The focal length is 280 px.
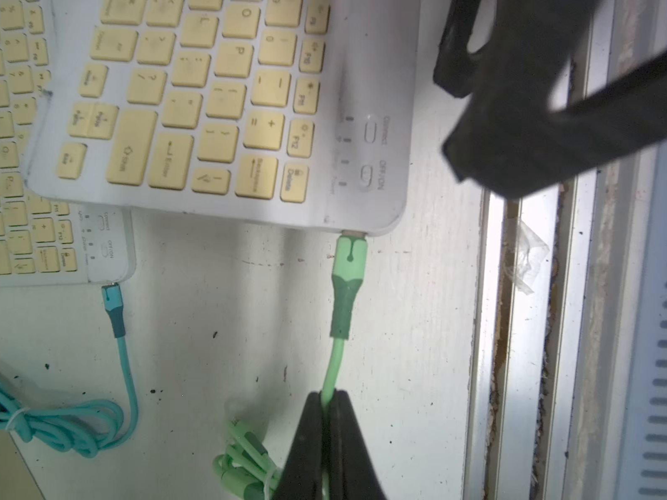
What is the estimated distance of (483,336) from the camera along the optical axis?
175mm

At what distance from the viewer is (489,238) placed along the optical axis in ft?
0.551

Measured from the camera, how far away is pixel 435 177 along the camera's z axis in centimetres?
16.4

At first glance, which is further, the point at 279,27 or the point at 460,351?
the point at 460,351

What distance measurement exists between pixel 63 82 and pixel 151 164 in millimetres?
51

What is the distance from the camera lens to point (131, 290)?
0.597 ft

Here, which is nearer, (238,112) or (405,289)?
(238,112)

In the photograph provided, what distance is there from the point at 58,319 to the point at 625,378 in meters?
0.362

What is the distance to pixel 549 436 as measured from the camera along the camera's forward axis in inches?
7.09

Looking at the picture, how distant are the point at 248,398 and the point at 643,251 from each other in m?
0.253

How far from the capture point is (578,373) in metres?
0.173

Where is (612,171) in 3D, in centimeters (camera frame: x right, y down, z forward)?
(15.7, -4.2, 15.9)

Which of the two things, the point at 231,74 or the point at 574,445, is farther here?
the point at 574,445

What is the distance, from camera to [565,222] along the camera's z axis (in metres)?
0.166

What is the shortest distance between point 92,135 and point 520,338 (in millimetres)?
235

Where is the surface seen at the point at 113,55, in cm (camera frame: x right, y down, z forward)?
(-8.7, -7.2, 10.8)

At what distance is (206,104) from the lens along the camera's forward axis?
103 mm
